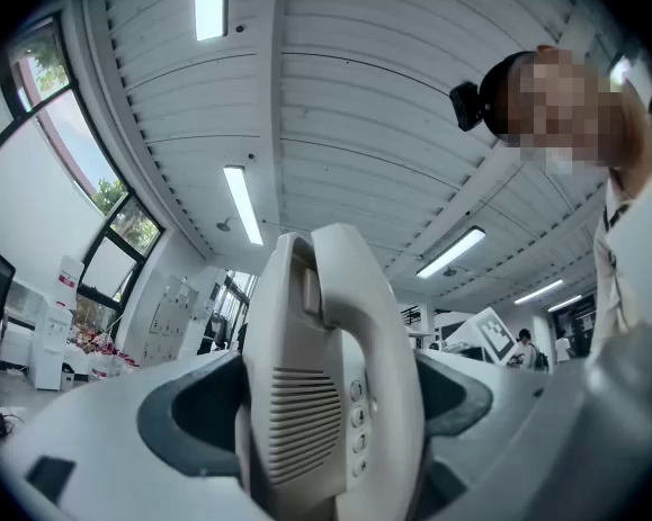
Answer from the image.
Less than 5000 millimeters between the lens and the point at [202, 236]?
Yep.
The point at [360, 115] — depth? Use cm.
About 117.1 centimeters.
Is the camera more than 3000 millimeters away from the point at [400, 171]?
Nope.
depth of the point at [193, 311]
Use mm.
About 2727 millimeters.
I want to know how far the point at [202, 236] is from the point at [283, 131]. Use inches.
About 118.9 inches.
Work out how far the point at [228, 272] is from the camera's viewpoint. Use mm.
About 5064 millimeters.
